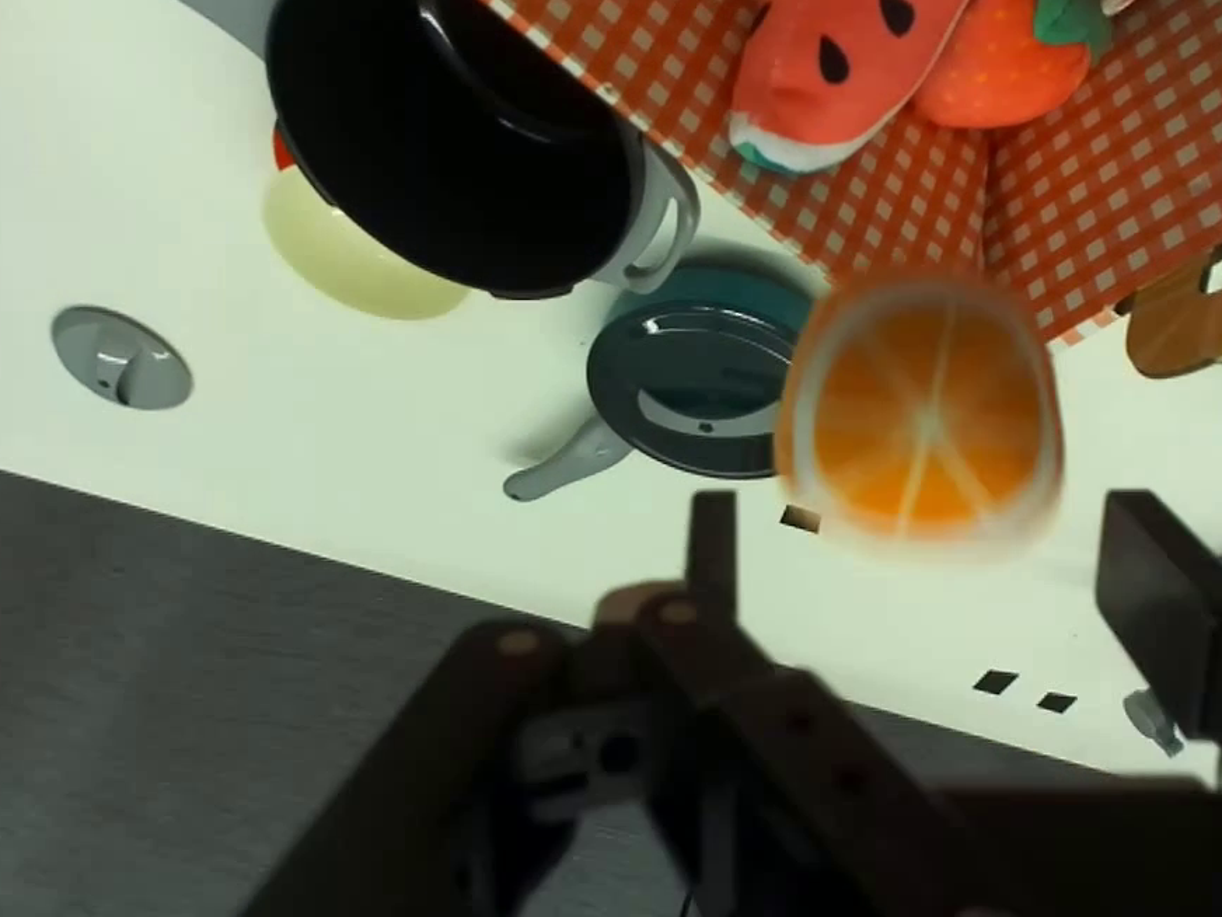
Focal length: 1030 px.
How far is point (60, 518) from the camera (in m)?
1.08
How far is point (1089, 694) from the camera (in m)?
0.62
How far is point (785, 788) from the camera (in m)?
0.09
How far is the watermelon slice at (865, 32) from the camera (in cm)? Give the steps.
Real size ≈ 4.9 cm
Endpoints: (766, 0), (941, 57)
Apparent size = √((941 - 766)² + (57 - 0)²) = 184 px
Distance from the camera = focal length × real size / apparent size = 1030 × 4.9 / 184 = 27.4 cm
